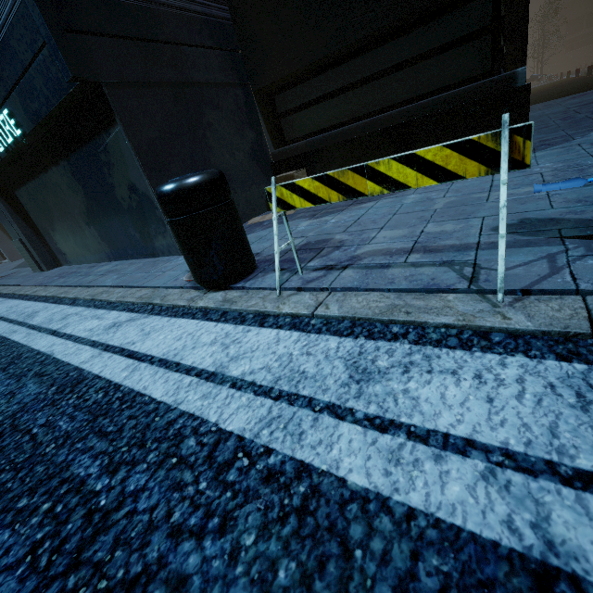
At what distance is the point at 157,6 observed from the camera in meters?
3.94

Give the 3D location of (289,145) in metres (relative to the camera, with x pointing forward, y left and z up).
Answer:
(5.58, 0.13, 2.83)

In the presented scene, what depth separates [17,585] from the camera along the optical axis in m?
0.90

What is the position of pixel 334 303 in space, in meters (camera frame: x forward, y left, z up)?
(1.86, -0.23, -0.04)

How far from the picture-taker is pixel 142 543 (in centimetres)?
90

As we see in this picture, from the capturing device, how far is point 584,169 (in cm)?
273

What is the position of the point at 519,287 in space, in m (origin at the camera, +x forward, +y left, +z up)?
(1.43, -1.07, 0.04)

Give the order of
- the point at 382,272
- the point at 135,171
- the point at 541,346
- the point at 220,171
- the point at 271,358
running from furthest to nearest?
1. the point at 135,171
2. the point at 220,171
3. the point at 382,272
4. the point at 271,358
5. the point at 541,346

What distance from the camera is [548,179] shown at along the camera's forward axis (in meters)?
2.76

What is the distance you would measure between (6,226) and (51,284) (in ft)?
11.5

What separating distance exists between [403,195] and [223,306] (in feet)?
9.14

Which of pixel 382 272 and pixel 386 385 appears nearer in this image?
pixel 386 385

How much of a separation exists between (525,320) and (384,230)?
65.9 inches

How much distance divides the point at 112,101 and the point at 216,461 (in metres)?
4.27

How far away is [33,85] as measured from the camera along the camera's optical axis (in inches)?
147

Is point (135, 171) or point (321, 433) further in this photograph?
point (135, 171)

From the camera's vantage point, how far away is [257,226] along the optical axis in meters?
4.71

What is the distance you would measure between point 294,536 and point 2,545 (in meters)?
1.06

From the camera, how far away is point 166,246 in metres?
4.47

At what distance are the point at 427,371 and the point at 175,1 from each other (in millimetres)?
5762

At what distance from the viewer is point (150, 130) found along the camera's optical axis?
3.92 metres

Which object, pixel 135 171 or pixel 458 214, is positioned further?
pixel 135 171

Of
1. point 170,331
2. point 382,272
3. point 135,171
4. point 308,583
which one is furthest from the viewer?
point 135,171
